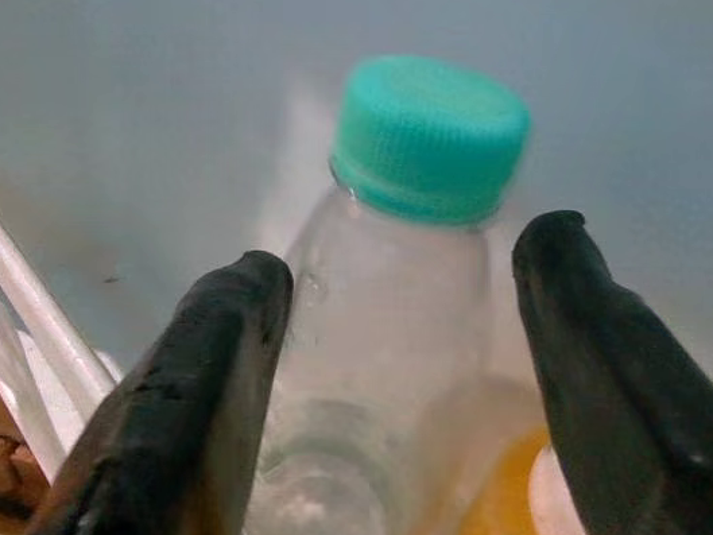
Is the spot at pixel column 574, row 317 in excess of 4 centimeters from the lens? Yes
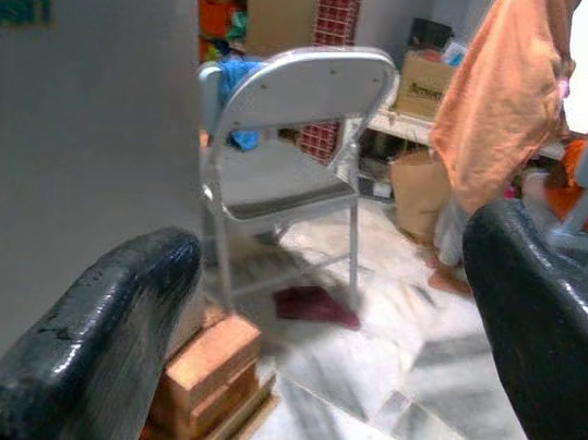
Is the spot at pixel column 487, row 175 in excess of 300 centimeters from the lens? No
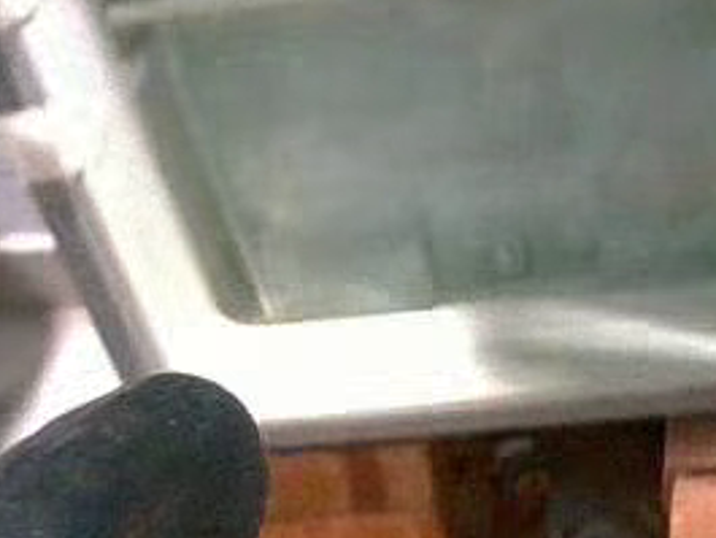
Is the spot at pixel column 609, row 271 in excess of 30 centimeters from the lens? Yes
